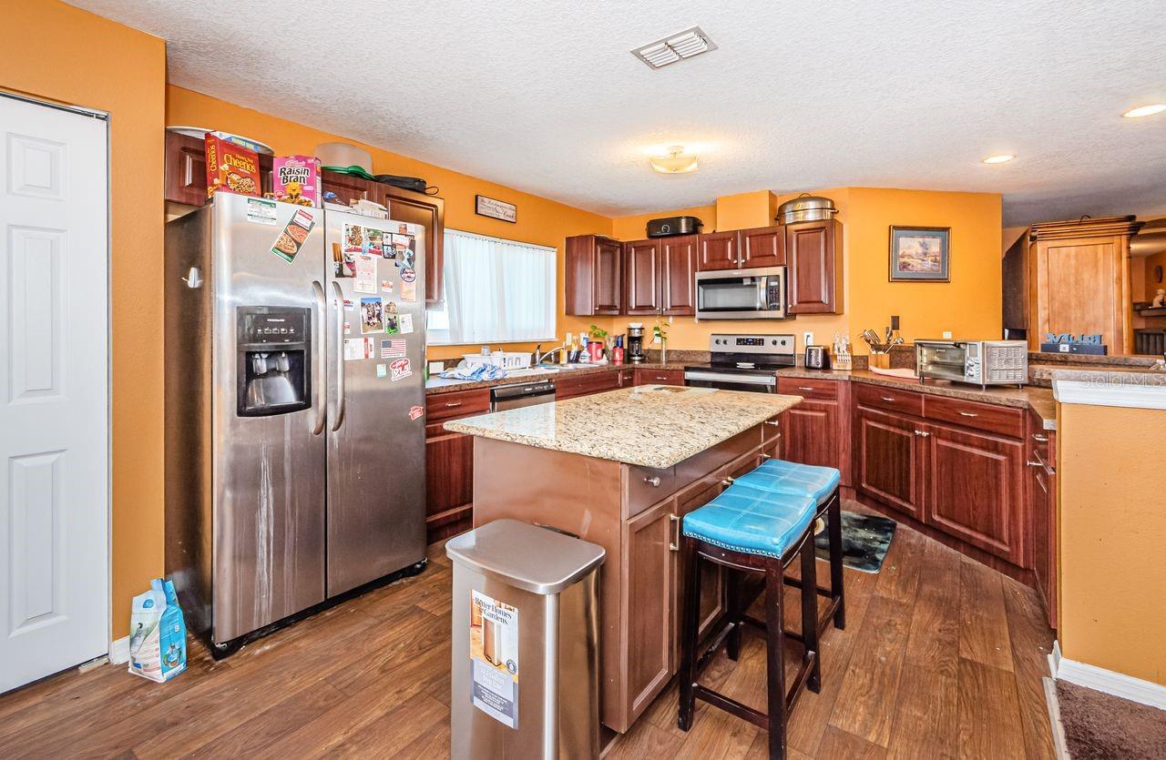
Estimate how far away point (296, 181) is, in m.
2.369
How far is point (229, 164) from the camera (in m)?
2.244
